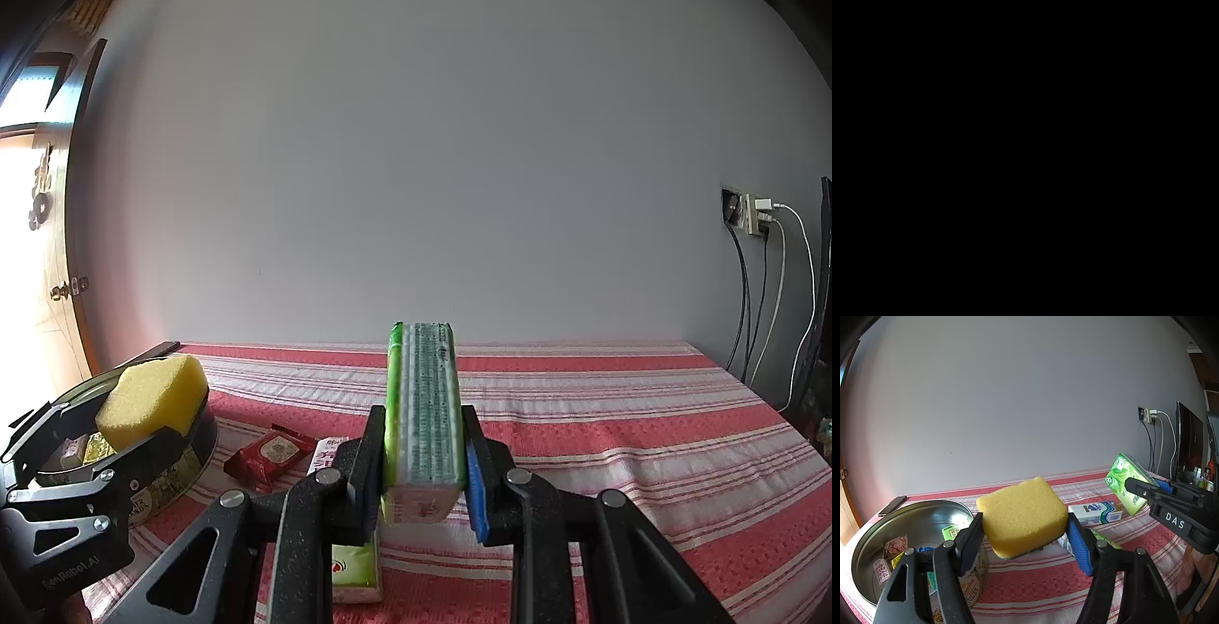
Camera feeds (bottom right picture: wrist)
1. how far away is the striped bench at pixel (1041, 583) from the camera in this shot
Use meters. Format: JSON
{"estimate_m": 0.149}
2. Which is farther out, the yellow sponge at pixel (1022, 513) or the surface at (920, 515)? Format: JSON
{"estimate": "surface at (920, 515)"}
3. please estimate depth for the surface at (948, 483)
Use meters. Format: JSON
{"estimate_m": 0.501}
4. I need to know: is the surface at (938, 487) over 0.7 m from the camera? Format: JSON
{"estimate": false}
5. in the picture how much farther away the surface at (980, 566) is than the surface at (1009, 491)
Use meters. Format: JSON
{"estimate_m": 0.024}
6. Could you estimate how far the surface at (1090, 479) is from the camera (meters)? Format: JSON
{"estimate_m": 0.464}
